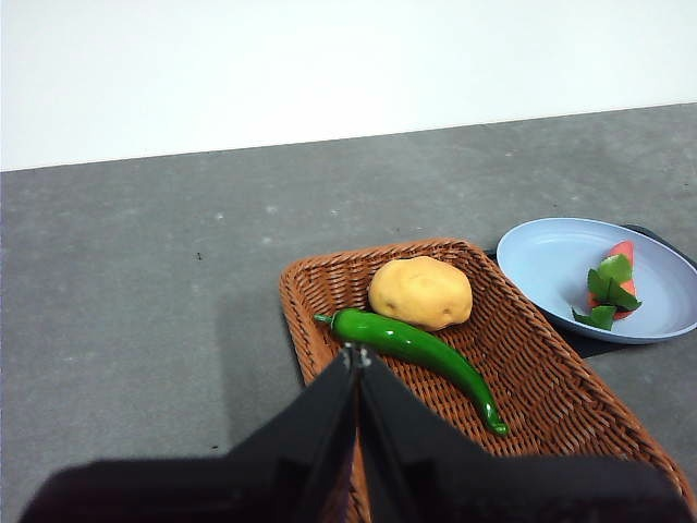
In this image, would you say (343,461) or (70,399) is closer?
(343,461)

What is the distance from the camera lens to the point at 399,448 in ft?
0.264

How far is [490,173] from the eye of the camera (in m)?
0.727

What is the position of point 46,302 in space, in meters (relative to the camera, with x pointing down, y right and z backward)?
(0.039, -0.299, -0.479)

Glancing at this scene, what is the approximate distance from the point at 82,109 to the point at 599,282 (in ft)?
2.183

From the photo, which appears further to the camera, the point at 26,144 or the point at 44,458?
the point at 26,144

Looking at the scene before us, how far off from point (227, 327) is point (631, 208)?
535 millimetres

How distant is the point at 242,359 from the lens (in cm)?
42.9

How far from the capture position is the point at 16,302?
0.477 meters

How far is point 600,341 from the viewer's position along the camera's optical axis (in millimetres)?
454

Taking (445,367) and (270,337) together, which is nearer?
(445,367)

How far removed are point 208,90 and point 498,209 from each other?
43.5 centimetres

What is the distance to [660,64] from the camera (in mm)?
922

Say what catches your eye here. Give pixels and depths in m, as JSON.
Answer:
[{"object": "light blue plate", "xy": [557, 262], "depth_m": 0.547}, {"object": "long green pepper", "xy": [419, 350], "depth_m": 0.394}, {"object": "yellow-brown potato", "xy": [419, 292], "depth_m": 0.406}, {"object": "wicker basket", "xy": [524, 382], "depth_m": 0.383}, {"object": "carrot", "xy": [619, 277], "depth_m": 0.444}]

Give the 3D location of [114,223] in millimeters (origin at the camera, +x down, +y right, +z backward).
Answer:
(-46, -289, -593)

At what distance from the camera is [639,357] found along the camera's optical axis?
44.2 centimetres

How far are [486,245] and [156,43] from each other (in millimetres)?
495

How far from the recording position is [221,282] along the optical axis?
1.677 feet
